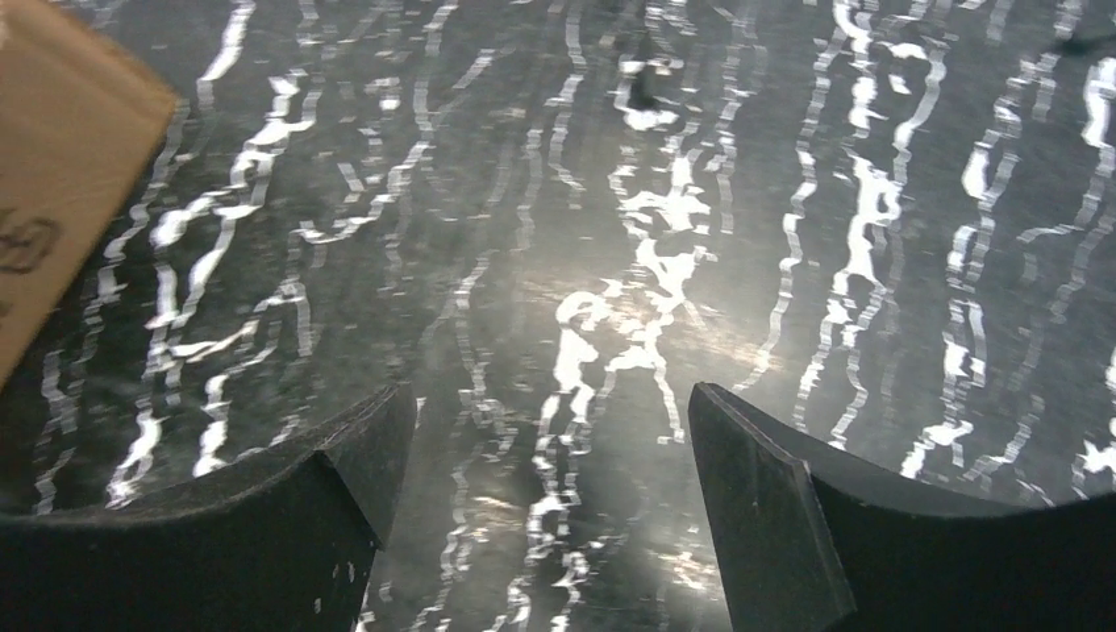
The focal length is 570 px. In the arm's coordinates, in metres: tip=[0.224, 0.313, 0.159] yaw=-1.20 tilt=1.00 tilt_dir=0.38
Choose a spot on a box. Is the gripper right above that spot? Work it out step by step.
Box: pixel (87, 104)
Going straight down, the gripper lands at: (546, 392)
Offset right in the picture ~ -0.203 m
Offset up in the picture ~ 0.129 m
Picture right, in the arm's axes = (cos(yaw), sin(yaw)) = (cos(-1.20), sin(-1.20)) = (0.362, -0.932)
Picture up, in the arm's axes = (-sin(yaw), cos(yaw)) = (0.932, 0.362)
Move = offset right * picture right + offset up * picture up = -0.203 * (0.362, -0.932) + 0.129 * (0.932, 0.362) = (0.047, 0.236) m
New position = tip + move = (0.224, 0.313) + (0.047, 0.236) = (0.271, 0.549) m
Length of the move = sqrt(0.047**2 + 0.236**2) = 0.241 m
Lined up (within 0.02 m)? 0.241 >= 0.02, so no
